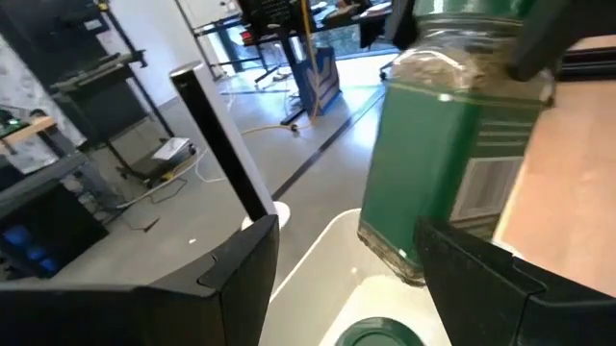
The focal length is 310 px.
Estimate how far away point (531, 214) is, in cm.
30.0
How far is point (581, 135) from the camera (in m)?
0.36
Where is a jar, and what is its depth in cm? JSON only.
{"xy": [460, 111], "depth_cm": 9.3}
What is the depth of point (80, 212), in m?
2.17
